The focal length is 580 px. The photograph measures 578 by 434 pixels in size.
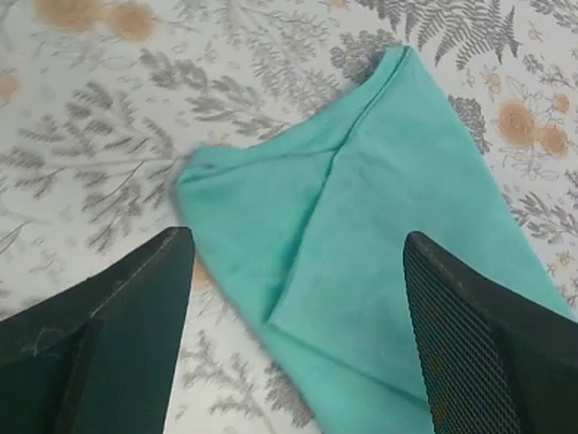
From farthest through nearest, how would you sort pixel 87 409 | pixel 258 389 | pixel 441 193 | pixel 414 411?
pixel 441 193, pixel 414 411, pixel 258 389, pixel 87 409

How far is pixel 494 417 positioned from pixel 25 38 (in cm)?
35.6

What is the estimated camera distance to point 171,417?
1.161 feet

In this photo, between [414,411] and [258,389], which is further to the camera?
[414,411]

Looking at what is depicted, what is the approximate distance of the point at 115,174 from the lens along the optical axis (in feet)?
1.175

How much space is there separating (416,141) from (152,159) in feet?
0.636

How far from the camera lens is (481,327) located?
0.086 metres

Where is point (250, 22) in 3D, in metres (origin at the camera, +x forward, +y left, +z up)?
(0.402, 0.027, 0.138)

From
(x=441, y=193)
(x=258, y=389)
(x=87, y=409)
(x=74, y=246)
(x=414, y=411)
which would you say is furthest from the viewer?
(x=441, y=193)

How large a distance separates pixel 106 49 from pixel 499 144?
31.1cm

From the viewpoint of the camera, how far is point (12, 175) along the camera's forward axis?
1.108ft

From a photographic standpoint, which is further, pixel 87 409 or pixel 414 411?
pixel 414 411

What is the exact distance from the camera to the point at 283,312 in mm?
376

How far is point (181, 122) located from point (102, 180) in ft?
0.206

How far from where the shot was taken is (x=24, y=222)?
1.106ft

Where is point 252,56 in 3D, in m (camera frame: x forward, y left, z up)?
(0.399, 0.026, 0.113)

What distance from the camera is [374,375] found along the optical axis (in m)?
0.397

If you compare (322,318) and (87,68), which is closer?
(87,68)

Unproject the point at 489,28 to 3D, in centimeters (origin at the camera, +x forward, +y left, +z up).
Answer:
(47.8, -17.1, 16.0)

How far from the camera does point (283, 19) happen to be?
1.347ft

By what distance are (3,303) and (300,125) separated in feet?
0.709

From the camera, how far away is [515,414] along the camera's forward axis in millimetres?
72

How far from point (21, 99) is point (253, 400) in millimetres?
234
